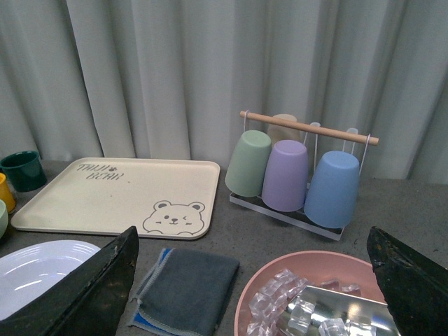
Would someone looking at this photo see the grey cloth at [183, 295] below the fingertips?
yes
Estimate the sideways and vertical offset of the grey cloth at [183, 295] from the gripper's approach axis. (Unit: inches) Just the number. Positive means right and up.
-2.6, -10.5
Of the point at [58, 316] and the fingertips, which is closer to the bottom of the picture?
the point at [58, 316]
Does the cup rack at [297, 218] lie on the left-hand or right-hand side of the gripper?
right
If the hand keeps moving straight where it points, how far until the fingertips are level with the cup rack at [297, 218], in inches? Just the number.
12.9
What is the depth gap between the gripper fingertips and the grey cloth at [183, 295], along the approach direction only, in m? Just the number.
0.167
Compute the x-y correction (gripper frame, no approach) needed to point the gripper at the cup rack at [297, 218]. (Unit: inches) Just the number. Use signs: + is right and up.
5.0, -10.5
